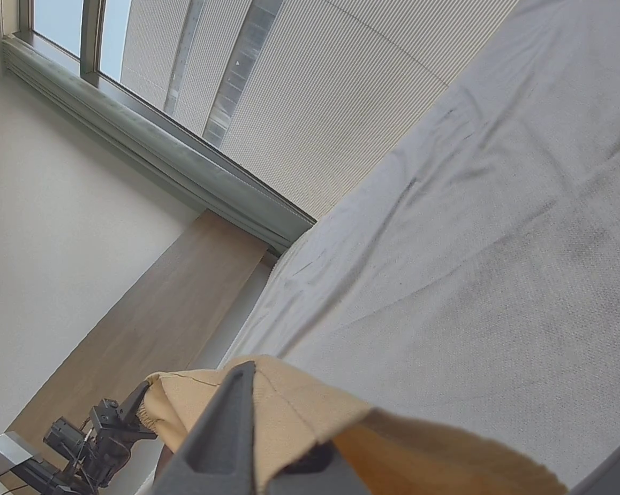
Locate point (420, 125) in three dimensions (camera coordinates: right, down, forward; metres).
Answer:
(0.322, -0.335, 0.730)

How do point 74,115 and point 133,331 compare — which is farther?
point 74,115

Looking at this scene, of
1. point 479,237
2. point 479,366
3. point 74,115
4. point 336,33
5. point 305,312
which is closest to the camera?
point 479,366

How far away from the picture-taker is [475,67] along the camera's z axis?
1.855ft

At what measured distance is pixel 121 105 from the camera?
110.6cm

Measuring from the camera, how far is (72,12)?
89.9cm

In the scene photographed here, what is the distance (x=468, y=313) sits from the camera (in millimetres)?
249

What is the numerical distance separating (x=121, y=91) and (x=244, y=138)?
84.4cm

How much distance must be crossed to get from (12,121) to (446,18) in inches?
91.55

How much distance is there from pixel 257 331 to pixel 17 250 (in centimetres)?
112.7

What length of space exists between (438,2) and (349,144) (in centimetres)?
59.9

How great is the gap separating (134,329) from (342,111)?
1171 mm

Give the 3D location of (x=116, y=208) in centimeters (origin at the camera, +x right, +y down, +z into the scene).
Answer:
(-96.7, -18.5, 117.1)

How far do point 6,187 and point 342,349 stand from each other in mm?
1689

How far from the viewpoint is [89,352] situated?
790 mm

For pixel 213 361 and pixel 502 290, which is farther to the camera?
pixel 213 361

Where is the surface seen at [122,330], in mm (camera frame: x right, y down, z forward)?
(-706, 339, 895)

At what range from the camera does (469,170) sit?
1.288ft

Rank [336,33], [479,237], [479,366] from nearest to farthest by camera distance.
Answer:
1. [479,366]
2. [479,237]
3. [336,33]

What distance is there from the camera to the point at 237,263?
1.30 meters

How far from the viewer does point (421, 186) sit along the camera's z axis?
0.51m

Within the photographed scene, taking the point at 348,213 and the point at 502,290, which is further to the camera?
the point at 348,213

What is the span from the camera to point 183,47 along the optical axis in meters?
0.97
